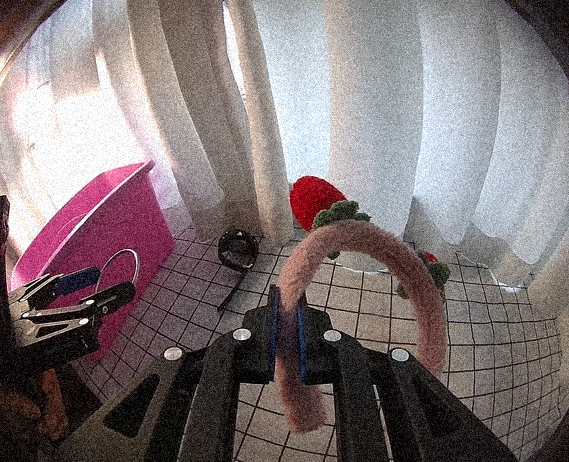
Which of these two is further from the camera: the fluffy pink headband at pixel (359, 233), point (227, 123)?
point (227, 123)
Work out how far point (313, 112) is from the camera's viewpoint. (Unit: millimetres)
273 mm
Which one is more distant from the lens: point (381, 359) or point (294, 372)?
point (294, 372)
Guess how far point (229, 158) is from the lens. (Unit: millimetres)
330 mm
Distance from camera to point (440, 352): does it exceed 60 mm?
yes
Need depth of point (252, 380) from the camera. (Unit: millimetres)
64 mm
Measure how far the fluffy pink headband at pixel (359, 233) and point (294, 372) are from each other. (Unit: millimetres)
78 mm
